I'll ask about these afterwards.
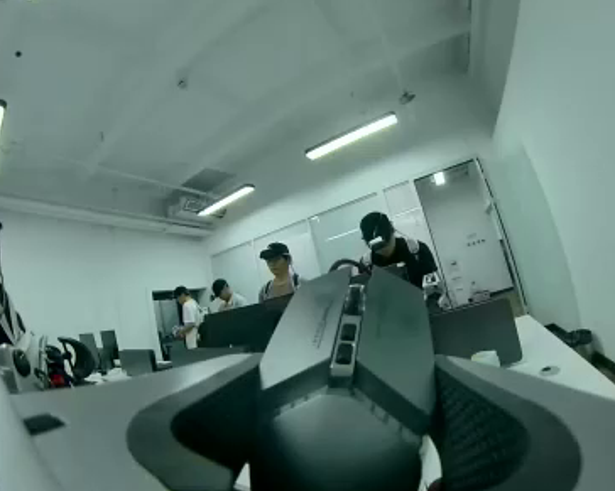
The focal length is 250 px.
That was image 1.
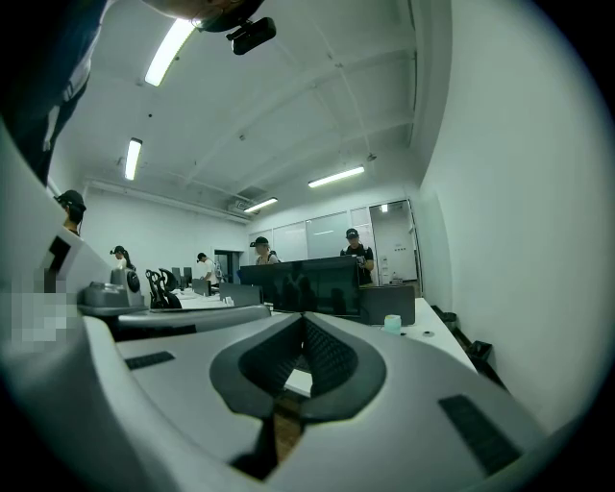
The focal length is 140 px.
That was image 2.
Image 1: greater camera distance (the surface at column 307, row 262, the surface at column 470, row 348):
surface at column 307, row 262
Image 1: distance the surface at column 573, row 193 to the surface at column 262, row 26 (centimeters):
294
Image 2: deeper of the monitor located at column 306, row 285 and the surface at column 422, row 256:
surface at column 422, row 256
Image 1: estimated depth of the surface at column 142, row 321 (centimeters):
412
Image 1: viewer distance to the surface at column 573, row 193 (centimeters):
116
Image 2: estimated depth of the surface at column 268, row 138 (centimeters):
241
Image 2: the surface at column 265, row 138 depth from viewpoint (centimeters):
239
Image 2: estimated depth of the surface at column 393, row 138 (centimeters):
244
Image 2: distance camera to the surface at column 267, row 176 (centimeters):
366
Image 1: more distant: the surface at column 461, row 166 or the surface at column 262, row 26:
surface at column 461, row 166
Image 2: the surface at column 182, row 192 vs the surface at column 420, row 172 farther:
surface at column 182, row 192
